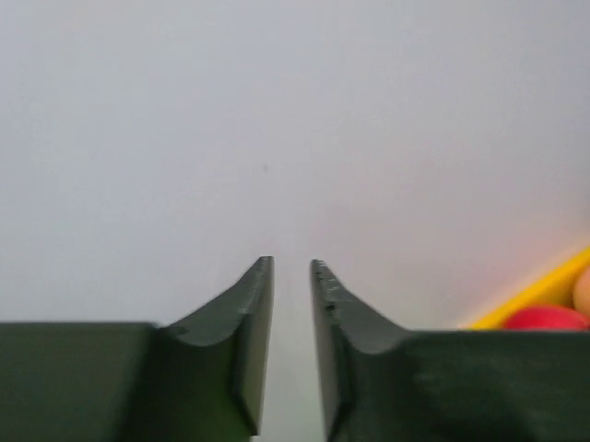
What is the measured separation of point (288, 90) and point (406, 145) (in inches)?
3.43

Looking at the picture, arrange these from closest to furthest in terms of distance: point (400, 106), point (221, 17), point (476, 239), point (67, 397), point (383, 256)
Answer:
point (67, 397)
point (221, 17)
point (400, 106)
point (383, 256)
point (476, 239)

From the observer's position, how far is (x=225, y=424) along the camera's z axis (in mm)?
71

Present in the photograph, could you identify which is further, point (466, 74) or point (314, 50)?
point (466, 74)

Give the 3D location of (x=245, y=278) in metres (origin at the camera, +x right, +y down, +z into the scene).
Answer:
(-0.017, 0.018, 0.122)

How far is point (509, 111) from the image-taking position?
0.249 metres

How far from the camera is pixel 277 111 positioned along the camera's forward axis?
0.627ft

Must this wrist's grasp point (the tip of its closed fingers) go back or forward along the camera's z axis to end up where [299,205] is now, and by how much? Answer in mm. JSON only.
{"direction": "forward", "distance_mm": 69}

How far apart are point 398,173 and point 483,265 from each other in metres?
0.135

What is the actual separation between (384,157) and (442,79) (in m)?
0.058

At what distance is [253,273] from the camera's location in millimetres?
127

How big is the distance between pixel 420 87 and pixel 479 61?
45 millimetres

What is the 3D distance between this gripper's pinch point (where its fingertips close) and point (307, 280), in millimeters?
97

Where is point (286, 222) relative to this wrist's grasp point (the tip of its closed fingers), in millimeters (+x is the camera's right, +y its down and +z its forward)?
(-4, -21, 71)

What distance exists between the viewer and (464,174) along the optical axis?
0.843 ft

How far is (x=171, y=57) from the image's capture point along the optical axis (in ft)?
0.538

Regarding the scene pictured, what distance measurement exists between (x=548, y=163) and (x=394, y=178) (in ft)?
0.481

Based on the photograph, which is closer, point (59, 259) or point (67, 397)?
point (67, 397)

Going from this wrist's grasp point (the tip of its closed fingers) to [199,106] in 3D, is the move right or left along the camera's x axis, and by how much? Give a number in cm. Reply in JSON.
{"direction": "left", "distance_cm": 4.6}

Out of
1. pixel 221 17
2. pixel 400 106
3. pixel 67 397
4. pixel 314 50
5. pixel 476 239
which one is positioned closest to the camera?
pixel 67 397

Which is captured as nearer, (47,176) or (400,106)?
(47,176)

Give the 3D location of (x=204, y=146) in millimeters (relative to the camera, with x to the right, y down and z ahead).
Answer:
(-47, -40, 185)

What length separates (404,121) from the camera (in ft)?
0.726

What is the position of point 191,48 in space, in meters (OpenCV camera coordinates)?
(-0.049, -0.082, 0.165)

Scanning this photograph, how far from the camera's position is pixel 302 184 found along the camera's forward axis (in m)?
0.214

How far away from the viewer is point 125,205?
0.182 m
